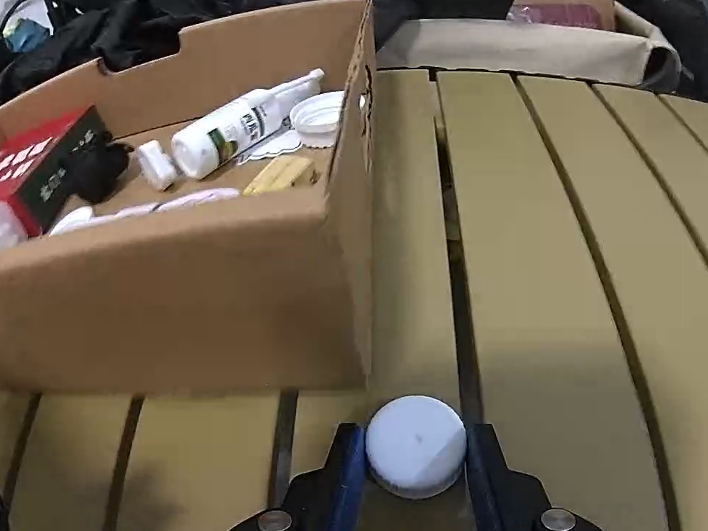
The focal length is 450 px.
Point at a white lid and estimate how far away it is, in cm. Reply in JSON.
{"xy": [417, 439], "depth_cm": 11.7}
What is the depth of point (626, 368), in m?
0.140
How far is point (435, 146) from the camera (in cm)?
22.1
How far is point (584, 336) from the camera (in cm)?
14.8
